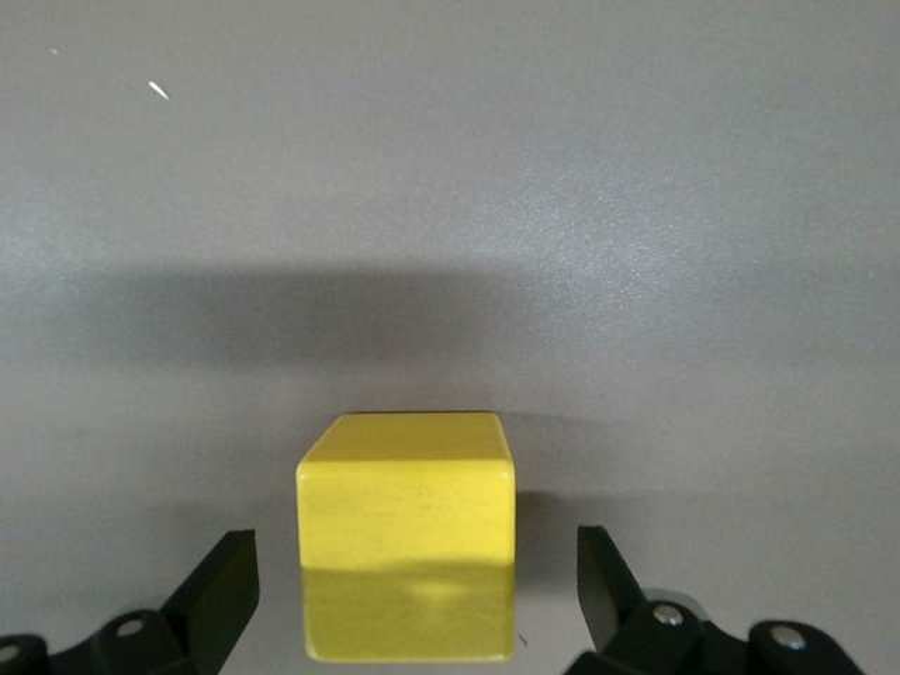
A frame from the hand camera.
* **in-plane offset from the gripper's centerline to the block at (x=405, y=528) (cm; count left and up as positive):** [+0.0, +2.2]
